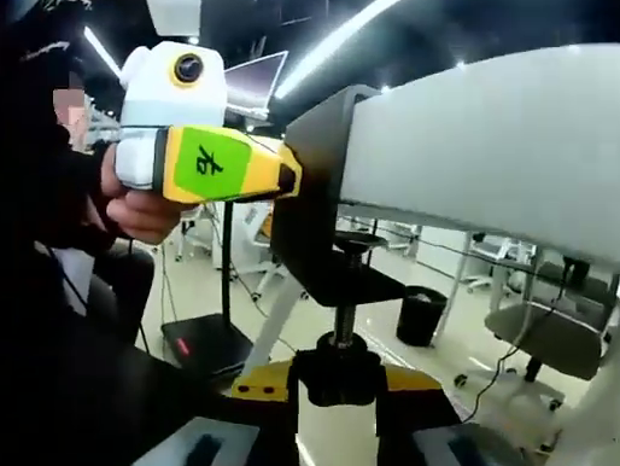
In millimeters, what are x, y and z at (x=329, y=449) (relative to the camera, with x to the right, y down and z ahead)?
(38, 670, 577)

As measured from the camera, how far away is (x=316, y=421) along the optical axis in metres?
0.696

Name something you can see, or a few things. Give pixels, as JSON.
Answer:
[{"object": "long white desk", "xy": [521, 149]}, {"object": "black C-shaped metal clamp fixture", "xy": [320, 210]}, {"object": "round knob", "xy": [340, 367]}]

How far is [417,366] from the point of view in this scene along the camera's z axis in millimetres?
1046

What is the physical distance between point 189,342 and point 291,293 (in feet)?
1.871

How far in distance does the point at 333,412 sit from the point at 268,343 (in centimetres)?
36.0

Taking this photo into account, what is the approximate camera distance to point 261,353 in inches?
30.13

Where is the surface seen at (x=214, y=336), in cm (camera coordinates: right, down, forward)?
(-42.7, 44.0, 99.0)

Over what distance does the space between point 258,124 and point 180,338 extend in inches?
34.88

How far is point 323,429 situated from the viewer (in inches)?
26.15

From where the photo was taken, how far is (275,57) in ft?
2.272

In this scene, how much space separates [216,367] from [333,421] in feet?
1.510

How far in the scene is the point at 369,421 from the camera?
0.703 meters

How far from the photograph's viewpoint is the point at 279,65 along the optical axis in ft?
2.230

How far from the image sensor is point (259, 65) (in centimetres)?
72.0
